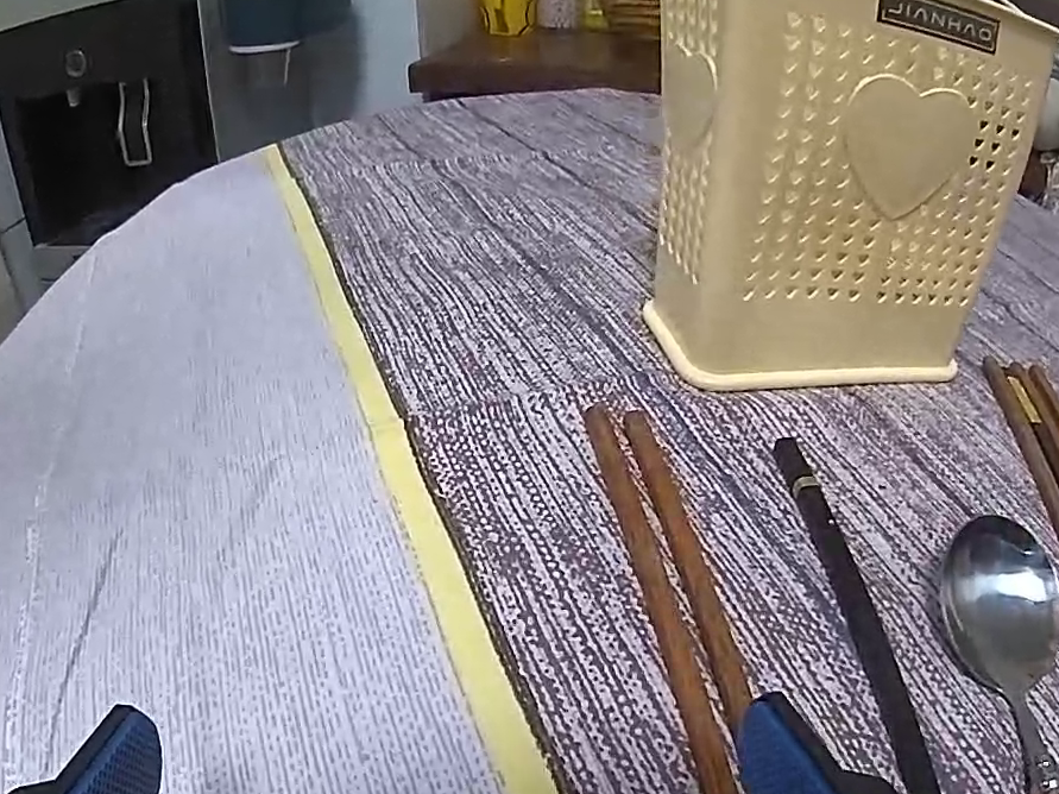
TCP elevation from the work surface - 3 cm
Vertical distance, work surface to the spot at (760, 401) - 0 cm
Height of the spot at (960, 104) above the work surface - 11 cm
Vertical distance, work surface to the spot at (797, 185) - 8 cm
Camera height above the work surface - 14 cm
